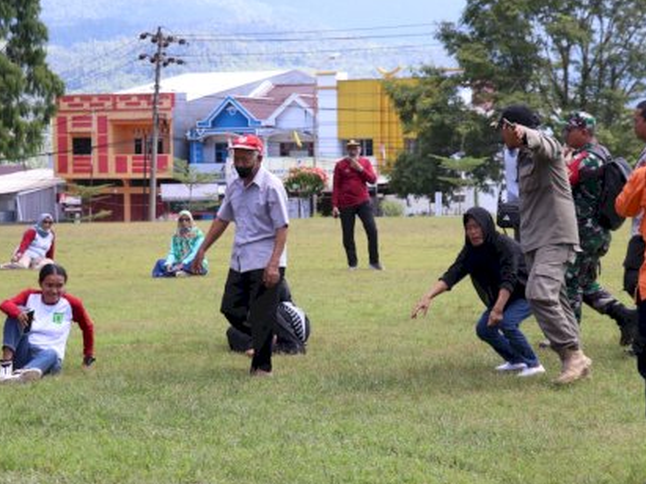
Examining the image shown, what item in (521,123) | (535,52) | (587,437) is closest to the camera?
(587,437)

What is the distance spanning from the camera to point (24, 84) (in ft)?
75.8

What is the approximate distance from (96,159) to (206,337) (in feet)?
217

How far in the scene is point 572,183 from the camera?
994 centimetres

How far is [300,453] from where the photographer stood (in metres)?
7.06

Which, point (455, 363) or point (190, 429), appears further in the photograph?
point (455, 363)

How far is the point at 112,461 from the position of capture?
6900 millimetres

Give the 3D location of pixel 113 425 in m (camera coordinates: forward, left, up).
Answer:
(7.90, 1.23, -1.08)

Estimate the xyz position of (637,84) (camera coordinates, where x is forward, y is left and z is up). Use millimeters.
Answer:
(61734, -14617, 7348)

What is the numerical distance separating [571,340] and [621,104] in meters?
53.1

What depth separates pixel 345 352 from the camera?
1118 centimetres

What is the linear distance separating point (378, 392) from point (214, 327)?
4.54 metres

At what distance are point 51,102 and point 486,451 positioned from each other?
19134 mm

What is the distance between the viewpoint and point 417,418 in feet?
26.4

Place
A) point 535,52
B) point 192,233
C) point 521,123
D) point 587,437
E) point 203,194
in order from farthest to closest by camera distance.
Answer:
point 203,194
point 535,52
point 192,233
point 521,123
point 587,437

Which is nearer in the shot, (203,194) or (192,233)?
(192,233)

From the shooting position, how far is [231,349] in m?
11.6

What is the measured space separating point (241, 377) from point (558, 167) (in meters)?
2.78

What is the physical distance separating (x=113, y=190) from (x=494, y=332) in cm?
6964

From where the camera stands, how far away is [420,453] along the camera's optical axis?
7.02 metres

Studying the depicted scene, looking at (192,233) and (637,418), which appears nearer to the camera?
(637,418)

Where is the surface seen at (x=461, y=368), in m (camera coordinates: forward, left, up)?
(10.13, -1.05, -0.96)

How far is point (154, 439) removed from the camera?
7446 mm
